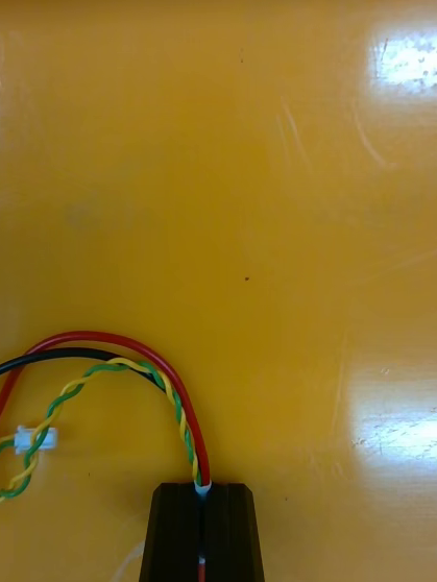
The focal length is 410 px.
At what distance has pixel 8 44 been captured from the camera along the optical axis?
0.235 ft

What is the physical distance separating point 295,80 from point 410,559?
0.413 ft

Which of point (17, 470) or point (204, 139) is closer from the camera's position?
point (204, 139)

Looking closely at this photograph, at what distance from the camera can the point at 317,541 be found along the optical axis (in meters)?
0.110

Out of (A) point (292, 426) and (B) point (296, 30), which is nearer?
(B) point (296, 30)

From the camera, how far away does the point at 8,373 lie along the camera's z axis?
3.55 inches

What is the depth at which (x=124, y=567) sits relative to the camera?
0.362ft

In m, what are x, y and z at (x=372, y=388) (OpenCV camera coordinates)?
(0.036, 0.023, 0.096)

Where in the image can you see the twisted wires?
(188, 420)

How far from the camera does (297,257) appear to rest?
8.6 cm

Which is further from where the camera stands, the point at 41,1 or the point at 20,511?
the point at 20,511

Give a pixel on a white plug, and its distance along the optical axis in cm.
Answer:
[48, 439], 9.5 cm

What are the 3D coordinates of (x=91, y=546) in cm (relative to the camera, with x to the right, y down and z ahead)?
(-3.4, 6.9, 10.8)

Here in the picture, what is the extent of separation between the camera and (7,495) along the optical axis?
100mm

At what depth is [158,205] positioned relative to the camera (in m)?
0.081

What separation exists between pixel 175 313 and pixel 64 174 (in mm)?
36

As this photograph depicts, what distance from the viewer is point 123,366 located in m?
0.090

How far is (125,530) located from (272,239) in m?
0.085
